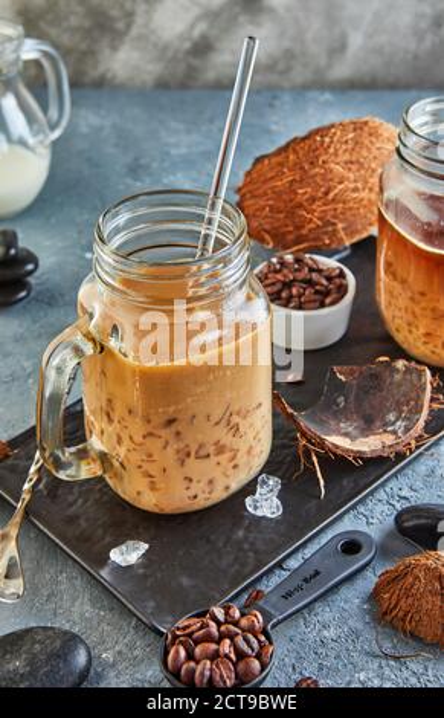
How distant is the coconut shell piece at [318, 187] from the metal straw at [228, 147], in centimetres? 21.2 cm
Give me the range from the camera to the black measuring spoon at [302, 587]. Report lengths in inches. 33.4 in
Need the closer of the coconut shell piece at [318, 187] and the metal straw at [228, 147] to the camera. the metal straw
